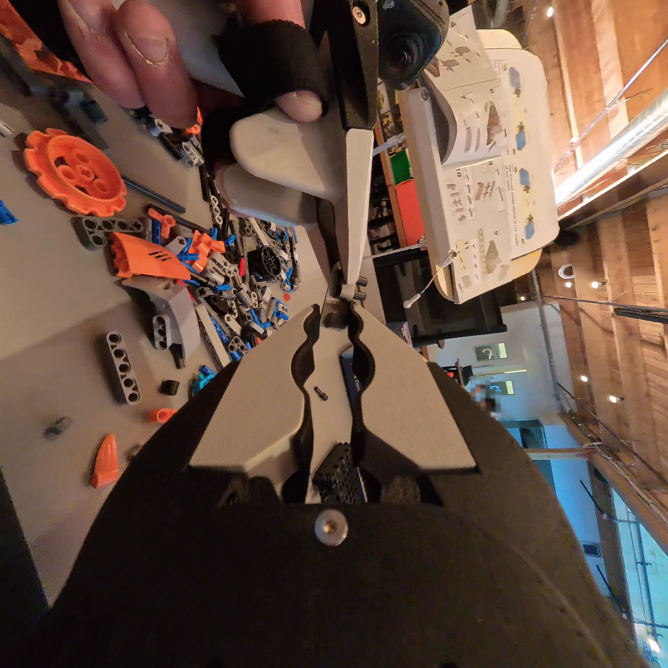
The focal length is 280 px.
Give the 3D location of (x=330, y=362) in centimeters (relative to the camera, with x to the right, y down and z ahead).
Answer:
(-0.5, 3.9, 38.4)

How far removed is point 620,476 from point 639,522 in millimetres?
843

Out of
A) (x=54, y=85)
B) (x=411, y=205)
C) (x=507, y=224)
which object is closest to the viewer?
(x=54, y=85)

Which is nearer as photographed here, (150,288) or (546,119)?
(150,288)

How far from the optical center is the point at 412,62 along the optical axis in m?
0.177

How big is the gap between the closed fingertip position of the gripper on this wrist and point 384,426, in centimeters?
9.0

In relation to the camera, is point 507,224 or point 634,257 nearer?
point 507,224

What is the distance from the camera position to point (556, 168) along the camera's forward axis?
4861 millimetres

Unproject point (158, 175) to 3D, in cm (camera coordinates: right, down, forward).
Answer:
(-12.1, -10.9, 19.3)

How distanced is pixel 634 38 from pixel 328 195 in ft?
18.636

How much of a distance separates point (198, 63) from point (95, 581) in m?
0.171

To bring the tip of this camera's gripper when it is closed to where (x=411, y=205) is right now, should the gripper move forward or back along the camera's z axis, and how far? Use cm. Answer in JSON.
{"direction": "forward", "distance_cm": 151.7}

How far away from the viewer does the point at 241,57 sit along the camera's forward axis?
106mm

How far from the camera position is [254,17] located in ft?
0.341

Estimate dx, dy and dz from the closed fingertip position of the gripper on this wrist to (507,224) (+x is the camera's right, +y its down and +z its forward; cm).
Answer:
(26.7, -15.3, 27.9)

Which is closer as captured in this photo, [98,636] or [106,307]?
[98,636]

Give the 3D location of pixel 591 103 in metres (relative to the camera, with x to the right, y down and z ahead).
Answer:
(3.884, -3.475, 4.231)

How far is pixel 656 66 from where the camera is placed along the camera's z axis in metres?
3.036

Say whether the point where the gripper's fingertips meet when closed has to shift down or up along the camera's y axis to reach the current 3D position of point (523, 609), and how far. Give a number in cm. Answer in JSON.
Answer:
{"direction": "down", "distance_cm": 5.5}

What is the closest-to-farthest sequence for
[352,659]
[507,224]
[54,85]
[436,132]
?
[352,659]
[54,85]
[436,132]
[507,224]

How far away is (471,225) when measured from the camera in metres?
0.399

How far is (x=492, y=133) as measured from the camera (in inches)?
14.39

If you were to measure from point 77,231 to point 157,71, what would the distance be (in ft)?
0.283

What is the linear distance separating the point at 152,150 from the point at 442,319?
4.566 ft

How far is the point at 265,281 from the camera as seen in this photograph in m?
0.283

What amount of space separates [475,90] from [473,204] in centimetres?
12.9

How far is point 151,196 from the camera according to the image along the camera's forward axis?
0.181 meters
